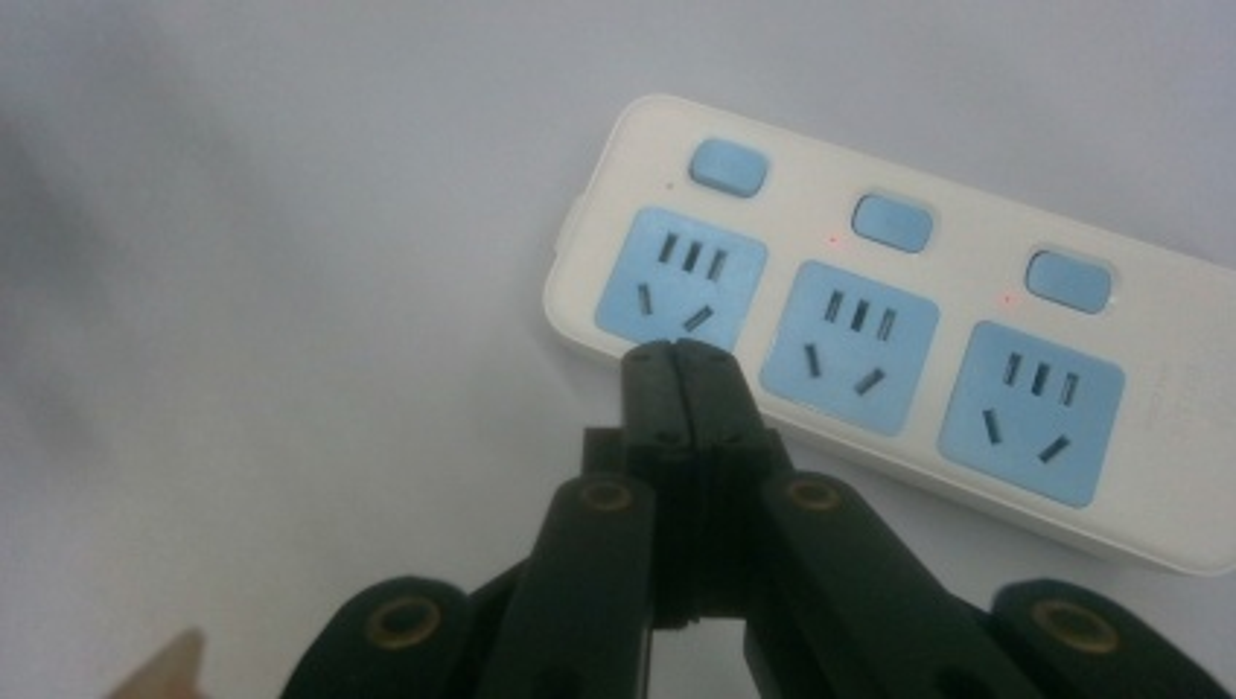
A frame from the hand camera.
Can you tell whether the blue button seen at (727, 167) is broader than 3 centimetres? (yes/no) No.
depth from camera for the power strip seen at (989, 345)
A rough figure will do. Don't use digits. Fifteen centimetres.
